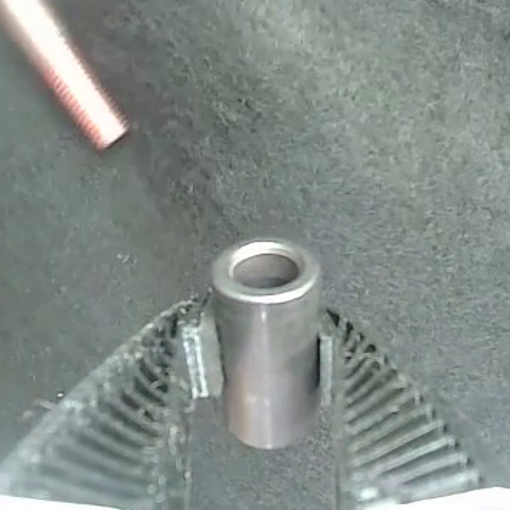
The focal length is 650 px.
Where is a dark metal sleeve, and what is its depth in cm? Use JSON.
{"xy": [265, 327], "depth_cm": 11.4}
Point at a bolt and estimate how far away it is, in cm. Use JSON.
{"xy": [41, 32], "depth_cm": 17.8}
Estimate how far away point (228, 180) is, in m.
0.191
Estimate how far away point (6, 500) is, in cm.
7.8
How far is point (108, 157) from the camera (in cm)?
18.8
